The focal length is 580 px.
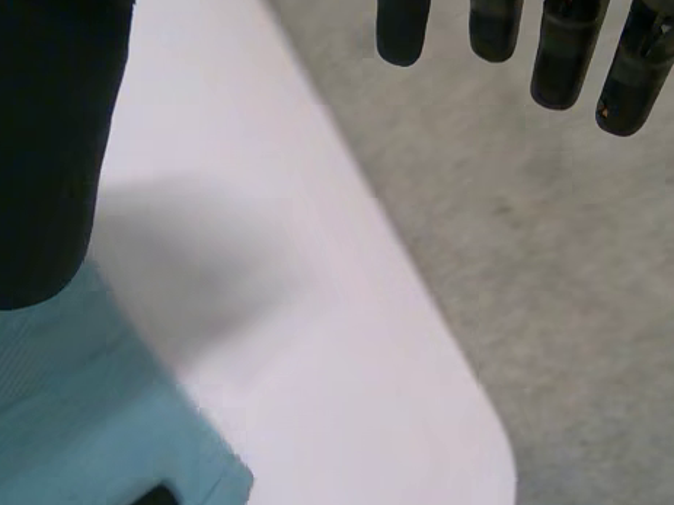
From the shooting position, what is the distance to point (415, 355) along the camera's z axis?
476 millimetres

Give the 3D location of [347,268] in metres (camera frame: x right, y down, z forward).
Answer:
(0.008, 0.012, 0.442)

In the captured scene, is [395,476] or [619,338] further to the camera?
[619,338]

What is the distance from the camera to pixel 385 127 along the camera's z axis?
1.821 ft

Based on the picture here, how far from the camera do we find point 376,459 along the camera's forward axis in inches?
13.35

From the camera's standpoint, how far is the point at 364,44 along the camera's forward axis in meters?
0.541

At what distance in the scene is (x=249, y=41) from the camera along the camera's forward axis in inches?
19.25

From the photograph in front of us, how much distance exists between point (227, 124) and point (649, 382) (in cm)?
45.3

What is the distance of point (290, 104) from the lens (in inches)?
19.59

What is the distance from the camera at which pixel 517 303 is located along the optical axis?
55.5 centimetres

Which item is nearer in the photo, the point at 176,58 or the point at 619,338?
the point at 176,58

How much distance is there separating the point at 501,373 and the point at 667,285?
18.0 cm

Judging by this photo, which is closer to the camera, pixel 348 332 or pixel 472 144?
pixel 348 332

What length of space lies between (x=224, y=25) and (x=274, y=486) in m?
0.353

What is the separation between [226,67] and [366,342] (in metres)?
0.225

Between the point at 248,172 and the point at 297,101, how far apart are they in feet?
0.516

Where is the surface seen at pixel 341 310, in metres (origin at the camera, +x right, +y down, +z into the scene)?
(0.004, 0.040, 0.398)

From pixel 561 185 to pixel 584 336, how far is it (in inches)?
5.93

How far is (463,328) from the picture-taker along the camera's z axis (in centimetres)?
57.9

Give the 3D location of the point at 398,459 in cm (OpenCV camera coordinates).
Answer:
(3.9, 13.3, 36.3)

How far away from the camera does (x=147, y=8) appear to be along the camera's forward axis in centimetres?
37.2
